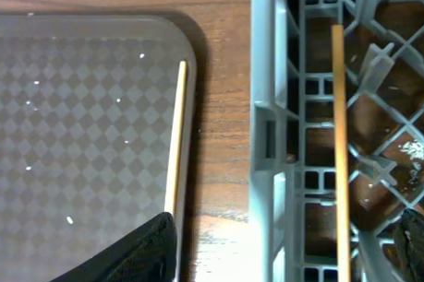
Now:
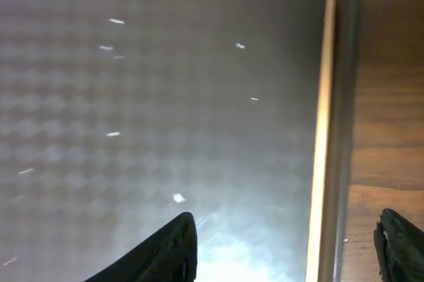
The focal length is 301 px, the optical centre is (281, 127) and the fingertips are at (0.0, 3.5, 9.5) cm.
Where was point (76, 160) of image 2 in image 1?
[2, 188]
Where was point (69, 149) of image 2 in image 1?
out of view
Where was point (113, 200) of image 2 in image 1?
[24, 220]
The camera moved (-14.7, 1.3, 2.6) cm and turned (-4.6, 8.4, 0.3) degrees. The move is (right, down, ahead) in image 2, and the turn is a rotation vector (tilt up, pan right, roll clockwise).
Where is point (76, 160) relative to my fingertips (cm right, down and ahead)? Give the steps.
In image 1: (2, 188)
Lens distortion: small
Corrected for the turn = (2, 188) rotated by (4.6, -8.4, -0.3) degrees = (-88, 173)
Disparity in x = -88 - 76 = -164 px
Pixels from centre = -88 - 281 = -369 px
Depth = (focal length * move right - pixels from centre * move ahead) / disparity = (301 * (-14.7) - (-369) * 2.6) / (-164) = (-4424.7 - (-959.4)) / (-164) = -3465.3 / (-164) = 21.1 cm
Right of the camera ≈ -14.6 cm
Down from the camera ≈ 2.4 cm
From the fingertips = (right, down, depth) - fingertips = (-14.6, 2.4, 21.1) - (0.0, 3.5, 9.5) = (-14.6, -1.1, 11.6) cm
Is that point where the fingertips would close? no
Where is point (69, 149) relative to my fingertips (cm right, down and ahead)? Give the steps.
In image 1: out of view, so can't triangulate
Estimated depth ≈ 20.8 cm
Right of the camera ≈ -14.8 cm
Down from the camera ≈ 1.6 cm
From the fingertips = (right, down, depth) - fingertips = (-14.8, 1.6, 20.8) - (0.0, 3.5, 9.5) = (-14.8, -1.9, 11.3) cm
Is that point where the fingertips would close? no
